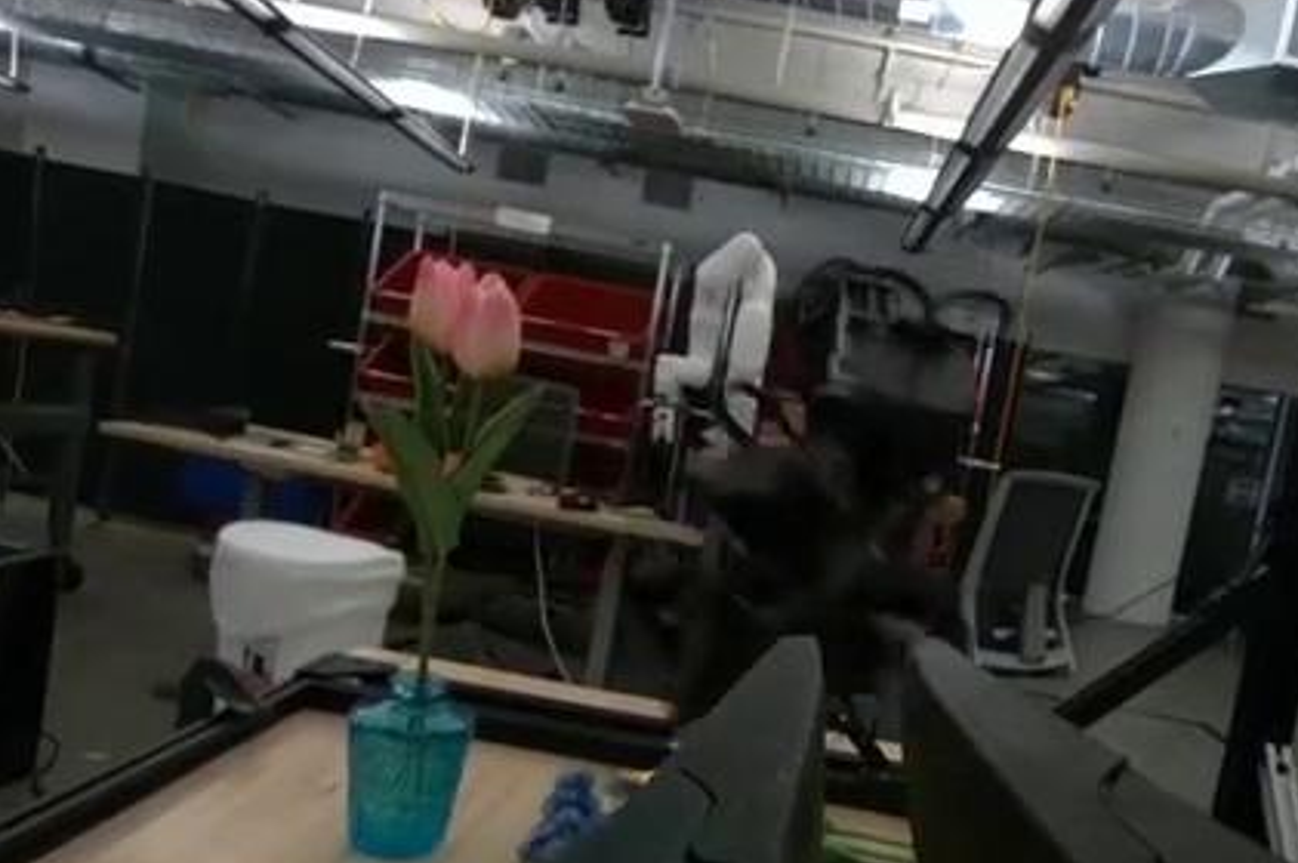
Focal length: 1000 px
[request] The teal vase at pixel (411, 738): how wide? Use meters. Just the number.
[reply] 0.062
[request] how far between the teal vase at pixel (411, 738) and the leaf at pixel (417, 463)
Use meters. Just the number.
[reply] 0.163
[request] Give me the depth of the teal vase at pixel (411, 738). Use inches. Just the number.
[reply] 22.3
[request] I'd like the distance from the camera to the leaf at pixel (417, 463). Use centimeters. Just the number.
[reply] 51.8
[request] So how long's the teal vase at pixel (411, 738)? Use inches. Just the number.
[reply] 4.2
